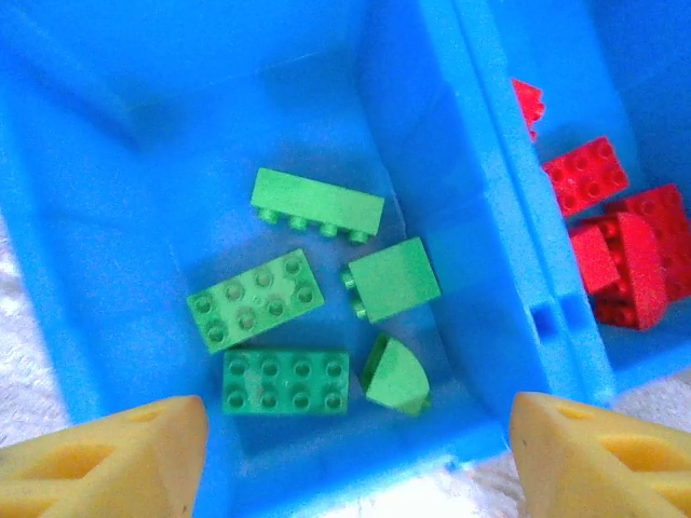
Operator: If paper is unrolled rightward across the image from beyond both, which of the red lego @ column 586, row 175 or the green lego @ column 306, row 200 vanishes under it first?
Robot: The green lego.
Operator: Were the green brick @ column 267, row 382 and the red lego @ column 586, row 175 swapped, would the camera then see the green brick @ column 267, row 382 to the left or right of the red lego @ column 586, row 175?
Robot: Right.
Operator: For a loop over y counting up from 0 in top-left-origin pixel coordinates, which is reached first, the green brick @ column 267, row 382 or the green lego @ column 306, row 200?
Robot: The green lego.
